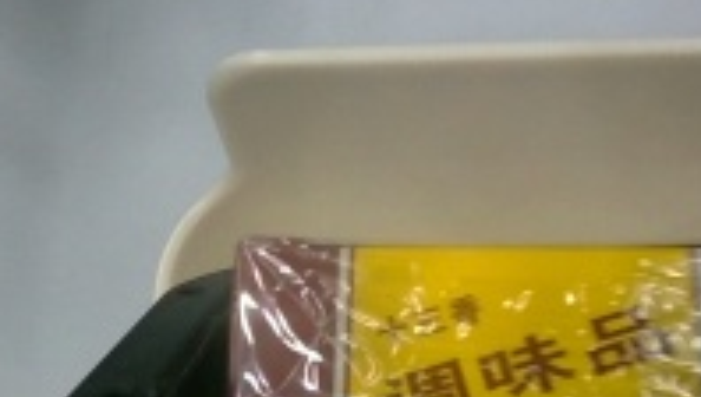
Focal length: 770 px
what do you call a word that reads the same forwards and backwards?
a palindrome
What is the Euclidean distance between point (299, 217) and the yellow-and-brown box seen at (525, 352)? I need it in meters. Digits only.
0.112
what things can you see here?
a shiny plastic-wrapped package with chinese writing, a cream-colored piece with a curved edge, and something dark at the lower left.
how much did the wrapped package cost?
i can't tell what it cost from the photo.
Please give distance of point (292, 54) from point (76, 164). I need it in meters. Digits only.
0.129
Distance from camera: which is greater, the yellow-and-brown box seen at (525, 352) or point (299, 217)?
point (299, 217)
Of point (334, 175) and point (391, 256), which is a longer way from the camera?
point (334, 175)
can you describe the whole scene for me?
a yellow and brown package in shiny clear wrap sits at the bottom of the view, with chinese characters printed on it. behind it is a smooth cream-colored piece with a curved edge, and a dark shape is at the lower left. the background is a plain, blurry grey.
